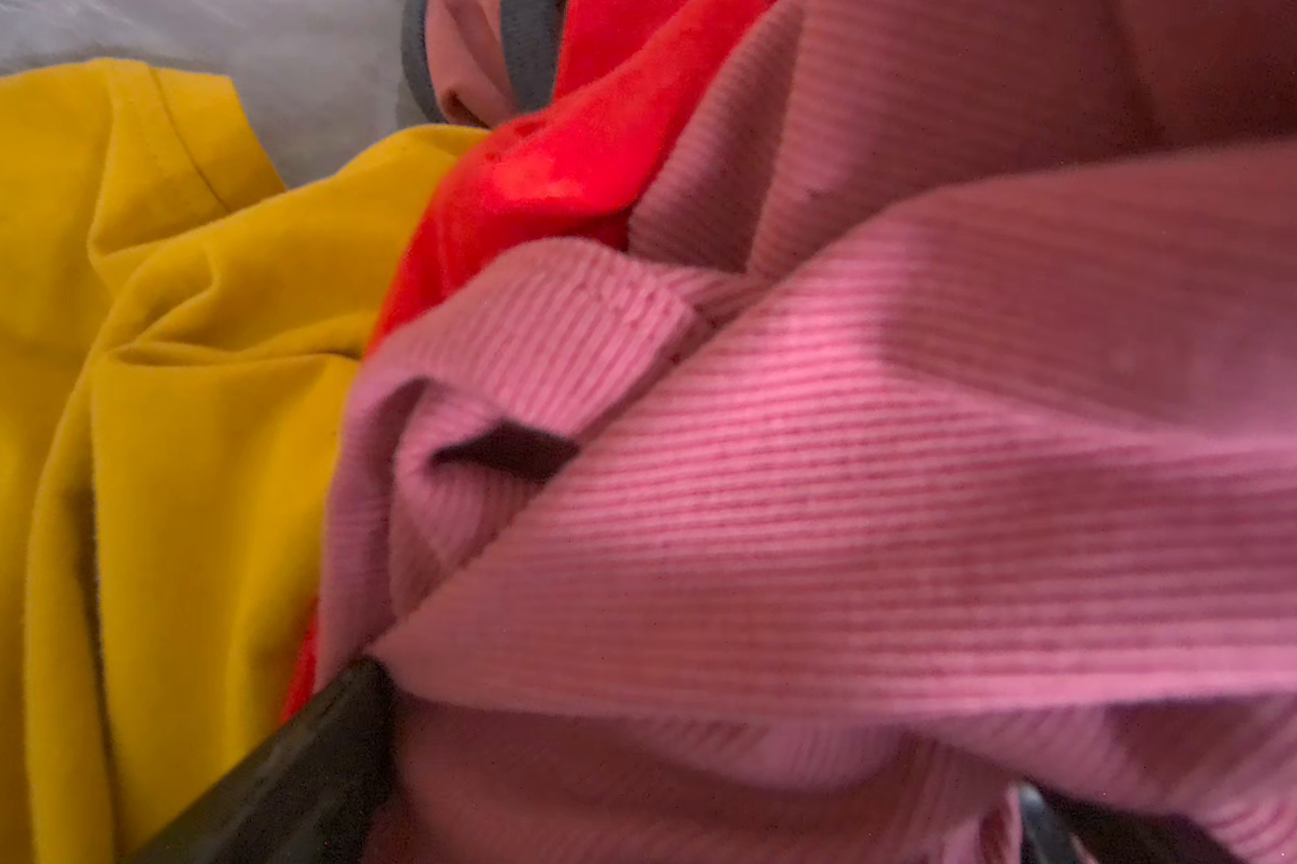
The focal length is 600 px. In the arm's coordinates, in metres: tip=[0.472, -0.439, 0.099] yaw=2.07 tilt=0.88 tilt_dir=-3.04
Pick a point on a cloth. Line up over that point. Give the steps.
Cloth: pixel (131, 532)
Where the gripper would land: (545, 652)
Error right in the image ~ -0.079 m
Error up in the image ~ 0.025 m
Image right, in the arm's axes = (cos(yaw), sin(yaw)) = (cos(2.07), sin(2.07)) = (-0.479, 0.878)
Image up, in the arm's axes = (-sin(yaw), cos(yaw)) = (-0.878, -0.479)
Move = error right * image right + error up * image up = -0.079 * (-0.479, 0.878) + 0.025 * (-0.878, -0.479) = (0.016, -0.081) m
Target = tip + move = (0.472, -0.439) + (0.016, -0.081) = (0.488, -0.520) m
Length of the move = sqrt(0.016**2 + (-0.081)**2) = 0.083 m
Lined up before the move (within 0.02 m)? 0.083 >= 0.02, so no
